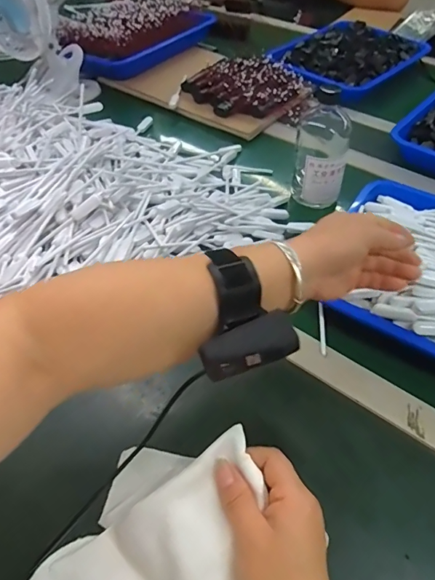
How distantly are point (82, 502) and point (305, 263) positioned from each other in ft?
0.951

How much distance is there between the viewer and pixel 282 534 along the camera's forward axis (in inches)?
11.51

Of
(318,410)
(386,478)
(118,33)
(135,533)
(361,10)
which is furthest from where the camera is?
(361,10)

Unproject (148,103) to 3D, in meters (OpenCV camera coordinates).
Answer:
(-0.145, -0.395, 0.869)

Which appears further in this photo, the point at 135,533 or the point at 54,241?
the point at 54,241

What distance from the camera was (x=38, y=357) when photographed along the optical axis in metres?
0.275

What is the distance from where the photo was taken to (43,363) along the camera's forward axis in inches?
10.92

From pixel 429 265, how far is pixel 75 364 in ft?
1.263

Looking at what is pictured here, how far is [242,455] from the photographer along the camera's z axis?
32.7 centimetres

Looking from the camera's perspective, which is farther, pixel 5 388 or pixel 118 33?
pixel 118 33

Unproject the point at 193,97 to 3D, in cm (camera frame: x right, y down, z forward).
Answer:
(-4.6, -39.0, 82.4)

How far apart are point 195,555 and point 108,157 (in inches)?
21.35

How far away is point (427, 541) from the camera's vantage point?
13.75 inches

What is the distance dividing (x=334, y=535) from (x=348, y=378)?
13.9 cm

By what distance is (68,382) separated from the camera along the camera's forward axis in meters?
0.293

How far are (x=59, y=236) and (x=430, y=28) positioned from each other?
1058 mm

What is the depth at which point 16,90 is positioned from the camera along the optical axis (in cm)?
79.8

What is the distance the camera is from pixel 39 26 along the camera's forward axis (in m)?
0.737

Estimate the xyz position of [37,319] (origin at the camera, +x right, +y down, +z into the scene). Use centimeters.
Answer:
(-10.9, 1.6, 27.0)

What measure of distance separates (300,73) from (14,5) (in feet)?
1.757

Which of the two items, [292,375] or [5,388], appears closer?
[5,388]

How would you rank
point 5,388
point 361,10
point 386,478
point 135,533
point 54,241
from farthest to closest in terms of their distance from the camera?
point 361,10, point 54,241, point 386,478, point 135,533, point 5,388

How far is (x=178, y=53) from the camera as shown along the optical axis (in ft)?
3.172
